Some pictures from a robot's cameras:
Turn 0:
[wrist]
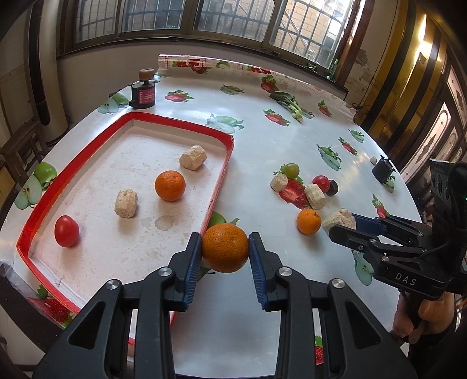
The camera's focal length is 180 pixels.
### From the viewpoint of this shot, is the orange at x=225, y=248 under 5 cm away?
no

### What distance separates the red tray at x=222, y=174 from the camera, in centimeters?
22.3

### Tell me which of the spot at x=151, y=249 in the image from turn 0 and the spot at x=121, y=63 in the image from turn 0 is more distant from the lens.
spot at x=121, y=63 in the image from turn 0

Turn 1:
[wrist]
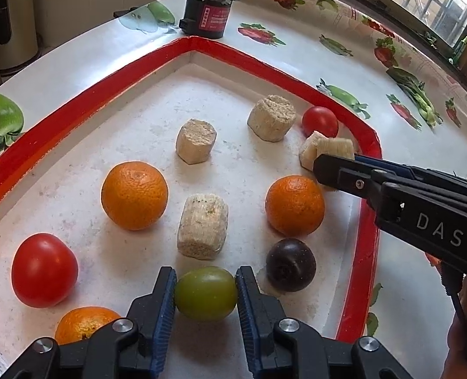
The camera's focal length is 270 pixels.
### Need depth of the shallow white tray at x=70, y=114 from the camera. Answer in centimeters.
14.3

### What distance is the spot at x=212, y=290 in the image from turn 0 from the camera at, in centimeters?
15.9

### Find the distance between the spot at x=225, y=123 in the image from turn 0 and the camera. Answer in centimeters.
36.4

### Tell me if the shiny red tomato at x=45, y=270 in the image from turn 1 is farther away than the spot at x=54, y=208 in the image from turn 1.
no

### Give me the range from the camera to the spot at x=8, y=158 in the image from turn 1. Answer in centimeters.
10.8

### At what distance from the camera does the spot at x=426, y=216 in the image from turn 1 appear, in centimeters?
7.8

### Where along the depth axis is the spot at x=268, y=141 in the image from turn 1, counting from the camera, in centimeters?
20.7

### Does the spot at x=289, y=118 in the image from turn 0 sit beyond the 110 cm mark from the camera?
no

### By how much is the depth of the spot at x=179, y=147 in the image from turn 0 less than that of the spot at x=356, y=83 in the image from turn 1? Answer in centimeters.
8.8

